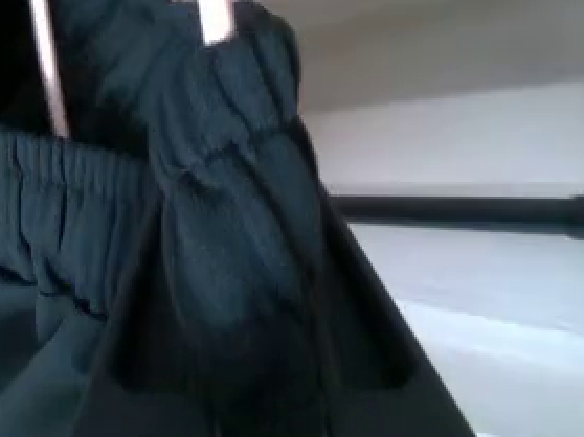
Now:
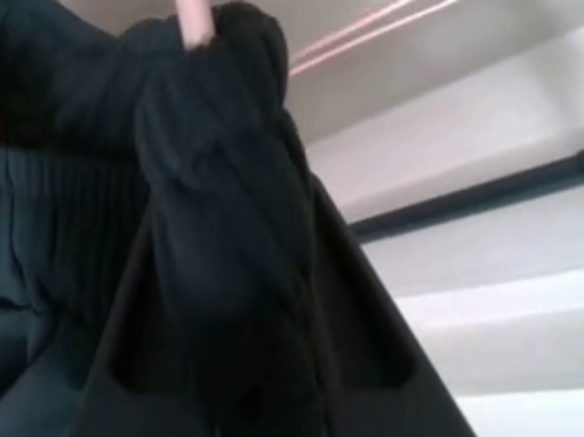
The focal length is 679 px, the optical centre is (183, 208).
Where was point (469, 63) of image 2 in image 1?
[533, 73]
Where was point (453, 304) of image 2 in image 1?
[432, 320]
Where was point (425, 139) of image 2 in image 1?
[461, 140]
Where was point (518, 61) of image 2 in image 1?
out of view
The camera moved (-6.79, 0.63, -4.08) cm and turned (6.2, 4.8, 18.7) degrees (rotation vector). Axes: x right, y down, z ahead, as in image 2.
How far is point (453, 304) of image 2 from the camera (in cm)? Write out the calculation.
Same point in image 1: (432, 320)
Lens distortion: small
Without the rotation = (432, 320) rotated by (-6.2, -4.8, -18.7) degrees = (408, 315)
Parallax in x = 408 - 453 = -45 px
Pixels from centre = 408 - 183 = 225 px
Depth = (focal length · move right - pixels from centre · move ahead) / parallax = (679 · (-6.79) - 225 · (-4.08)) / (-45) = (-4610.41 - (-918)) / (-45) = -3692.41 / (-45) = 82.1 cm
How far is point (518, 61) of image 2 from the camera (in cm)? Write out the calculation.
Same point in image 1: out of view, so can't triangulate
Depth by eye ≈ 59.9 cm
